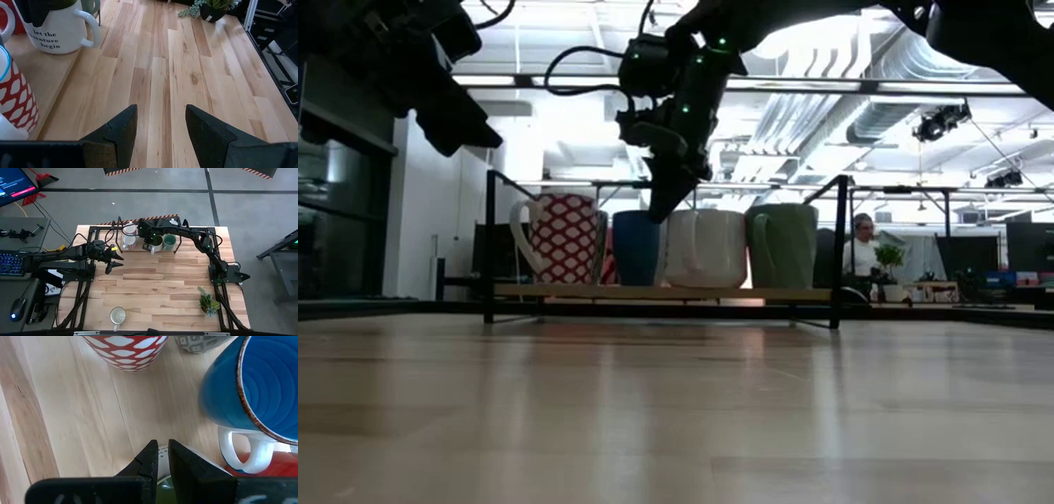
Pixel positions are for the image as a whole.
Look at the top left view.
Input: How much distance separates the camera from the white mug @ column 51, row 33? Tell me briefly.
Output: Looks like 24.2 cm.
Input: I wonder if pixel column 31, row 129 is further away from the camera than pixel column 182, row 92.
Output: No
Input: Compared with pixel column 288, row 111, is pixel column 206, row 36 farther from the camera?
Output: Yes
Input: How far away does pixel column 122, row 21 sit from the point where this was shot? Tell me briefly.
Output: Approximately 46.7 cm.
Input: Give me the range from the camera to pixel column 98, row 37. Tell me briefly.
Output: About 26.5 cm.
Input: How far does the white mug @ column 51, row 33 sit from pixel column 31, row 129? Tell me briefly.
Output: It's about 15.0 cm.
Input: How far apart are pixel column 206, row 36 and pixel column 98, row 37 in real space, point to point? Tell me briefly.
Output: They're about 38.2 cm apart.
